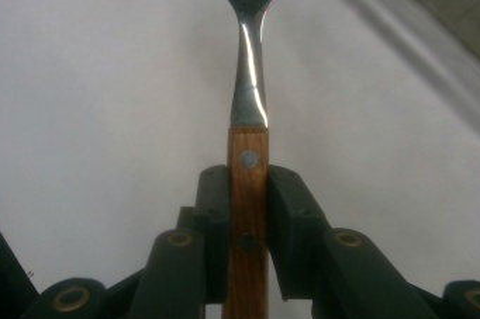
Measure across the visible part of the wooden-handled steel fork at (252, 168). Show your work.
Actual span ≈ 1.0 cm
Edges: (229, 168), (267, 168)
Apparent span = 267 - 229 = 38 px
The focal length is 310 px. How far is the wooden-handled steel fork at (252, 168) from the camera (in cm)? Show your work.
Depth = focal length × actual span / apparent span = 310 × 1.0 / 38 = 8.2 cm
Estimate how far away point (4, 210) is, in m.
0.152
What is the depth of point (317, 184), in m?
0.142
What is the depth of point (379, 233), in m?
0.138
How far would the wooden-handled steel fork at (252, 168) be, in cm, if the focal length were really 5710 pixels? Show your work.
Depth = focal length × actual span / apparent span = 5710 × 1.0 / 38 = 150.3 cm
